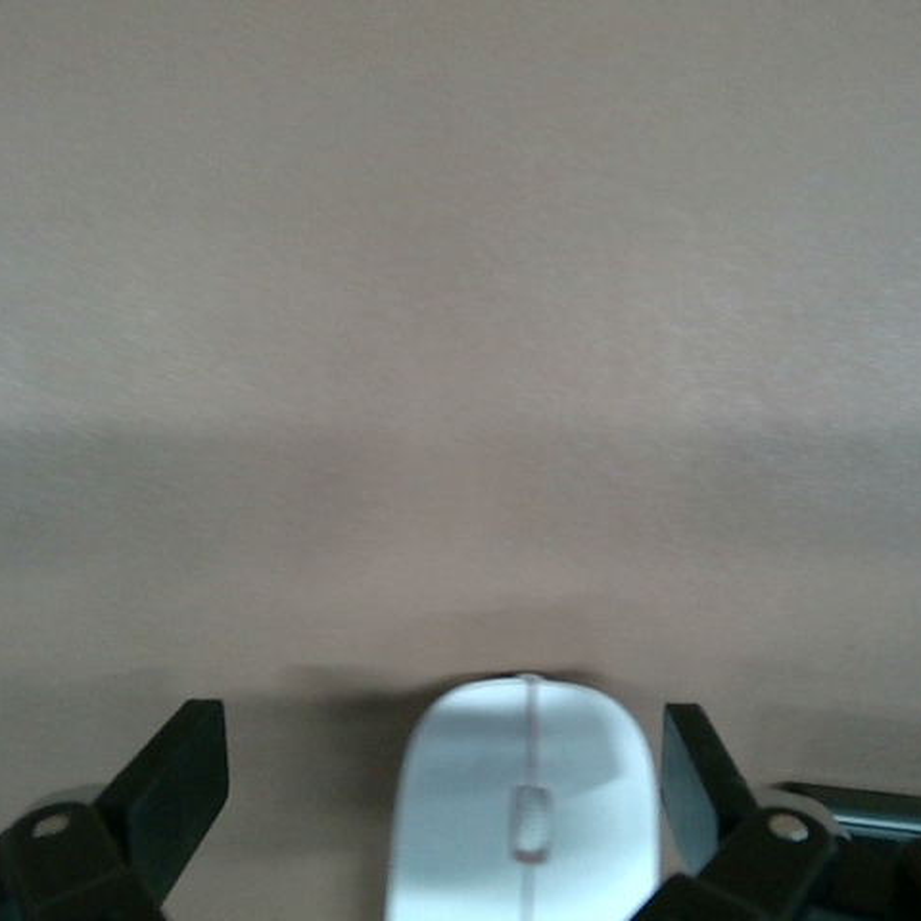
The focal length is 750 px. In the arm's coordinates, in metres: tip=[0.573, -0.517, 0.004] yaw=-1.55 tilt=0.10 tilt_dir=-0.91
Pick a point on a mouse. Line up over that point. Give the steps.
Mouse: at (524, 804)
Going straight down, the gripper lands at: (444, 749)
Gap right in the picture ≈ 0.016 m
Gap up in the picture ≈ -0.007 m
Picture right, in the arm's axes = (cos(yaw), sin(yaw)) = (cos(-1.55), sin(-1.55)) = (0.021, -1.000)
Picture up, in the arm's axes = (-sin(yaw), cos(yaw)) = (1.000, 0.021)
Move = gap right * picture right + gap up * picture up = 0.016 * (0.021, -1.000) + (-0.007) * (1.000, 0.021) = (-0.007, -0.016) m
New position = tip + move = (0.573, -0.517) + (-0.007, -0.016) = (0.566, -0.533) m
Distance to move = sqrt((-0.007)^2 + (-0.016)^2) = 0.017 m
Lined up before the move (within 0.02 m)? 0.017 < 0.02, so yes
